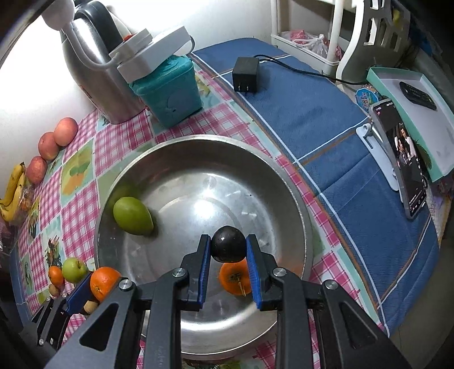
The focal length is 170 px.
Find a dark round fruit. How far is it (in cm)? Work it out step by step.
Pixel: (227, 241)
Edge pixels: (228, 225), (228, 262)
Size in the image = 262 - 225 = 37 px
Actual size ≈ 2.6 cm
Depth = focal length × actual size / size in the image = 170 × 2.6 / 37 = 11.9 cm
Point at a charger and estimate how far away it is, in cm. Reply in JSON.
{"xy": [245, 72], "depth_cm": 21.0}
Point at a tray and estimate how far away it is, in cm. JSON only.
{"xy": [197, 185], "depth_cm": 19.9}
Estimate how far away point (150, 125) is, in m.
0.25
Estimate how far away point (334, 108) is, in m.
0.22
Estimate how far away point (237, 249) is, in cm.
11.0
